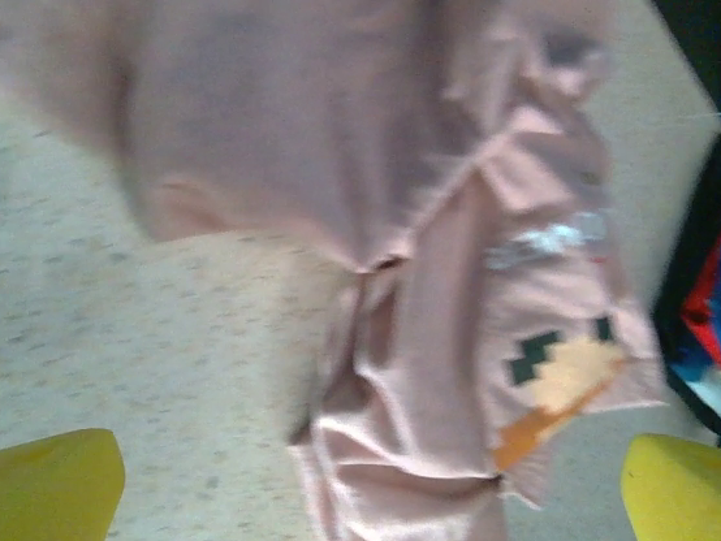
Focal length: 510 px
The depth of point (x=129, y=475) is 19.6cm.
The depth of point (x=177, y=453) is 20.7cm.
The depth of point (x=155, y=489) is 20.3cm.
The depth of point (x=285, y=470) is 24.1cm.
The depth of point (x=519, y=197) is 23.4cm.
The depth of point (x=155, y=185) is 17.2cm.
